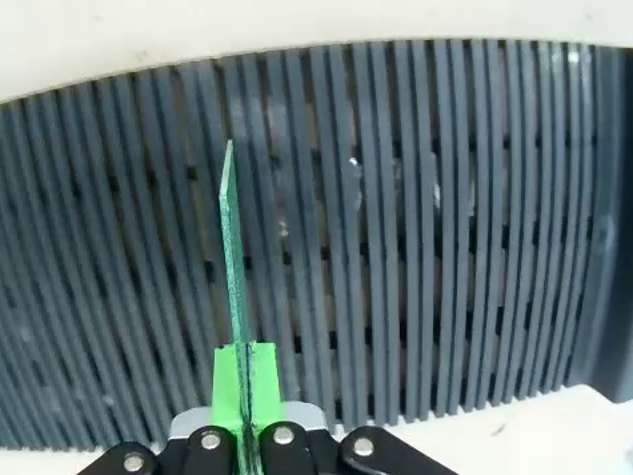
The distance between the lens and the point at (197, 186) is 17.9 cm.
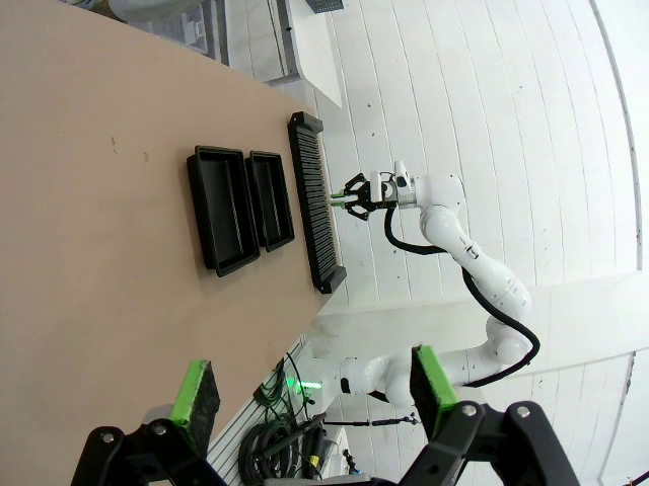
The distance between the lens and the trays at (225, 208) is 58.8 cm.
